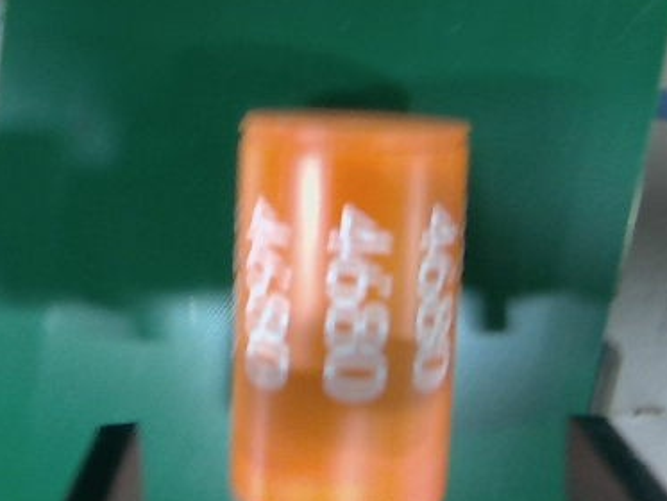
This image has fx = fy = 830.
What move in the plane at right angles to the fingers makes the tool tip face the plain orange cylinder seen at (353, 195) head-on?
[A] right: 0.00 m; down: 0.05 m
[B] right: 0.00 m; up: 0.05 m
[B] right: 0.00 m; up: 0.05 m
